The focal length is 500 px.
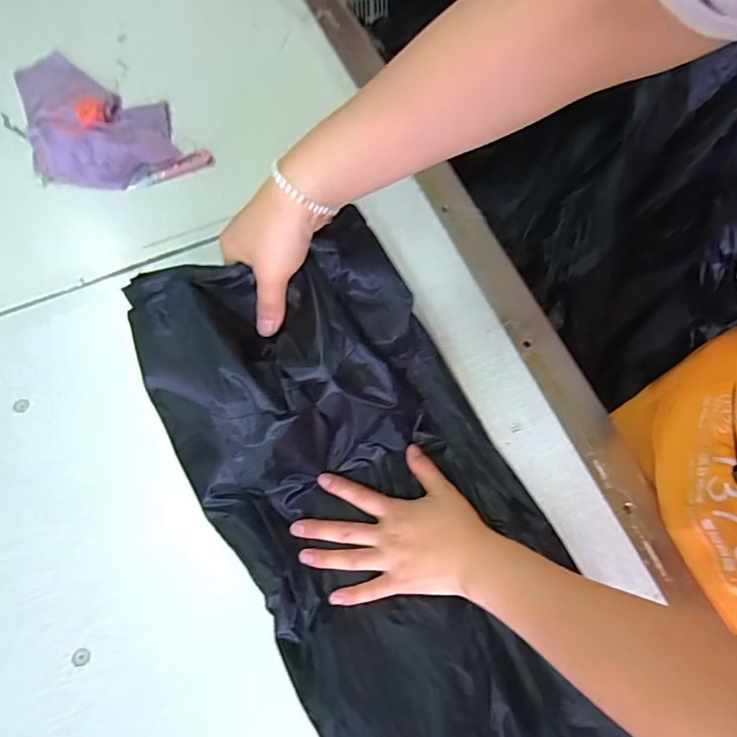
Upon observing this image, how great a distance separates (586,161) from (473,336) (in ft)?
1.307

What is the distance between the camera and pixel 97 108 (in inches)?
24.54

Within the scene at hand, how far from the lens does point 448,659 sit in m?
0.367

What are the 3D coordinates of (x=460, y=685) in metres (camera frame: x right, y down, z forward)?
(0.070, 0.241, 0.356)

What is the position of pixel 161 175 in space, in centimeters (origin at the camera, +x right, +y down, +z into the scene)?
(-23.1, -21.6, 60.9)

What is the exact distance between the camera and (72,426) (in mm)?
488

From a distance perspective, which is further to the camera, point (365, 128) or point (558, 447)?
point (558, 447)

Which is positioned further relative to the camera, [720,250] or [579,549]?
[720,250]

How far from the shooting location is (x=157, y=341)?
0.400m

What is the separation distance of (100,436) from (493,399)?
0.373 meters

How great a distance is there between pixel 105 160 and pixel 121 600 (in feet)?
1.526

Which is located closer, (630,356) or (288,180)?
(288,180)

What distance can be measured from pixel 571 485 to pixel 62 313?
536 mm

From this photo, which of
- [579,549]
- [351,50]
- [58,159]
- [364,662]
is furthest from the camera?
[351,50]

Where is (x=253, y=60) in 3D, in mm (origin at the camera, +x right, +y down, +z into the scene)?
(-173, -471, 832)

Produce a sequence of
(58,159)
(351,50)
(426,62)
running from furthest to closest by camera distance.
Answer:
(351,50) → (58,159) → (426,62)

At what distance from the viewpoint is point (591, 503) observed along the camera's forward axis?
433 mm

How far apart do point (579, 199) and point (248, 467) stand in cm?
61.3

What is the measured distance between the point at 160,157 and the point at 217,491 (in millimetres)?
407

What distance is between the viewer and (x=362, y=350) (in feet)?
1.283

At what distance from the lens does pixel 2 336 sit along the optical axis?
1.761 ft

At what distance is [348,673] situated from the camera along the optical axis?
0.373 m

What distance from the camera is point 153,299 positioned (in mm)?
388
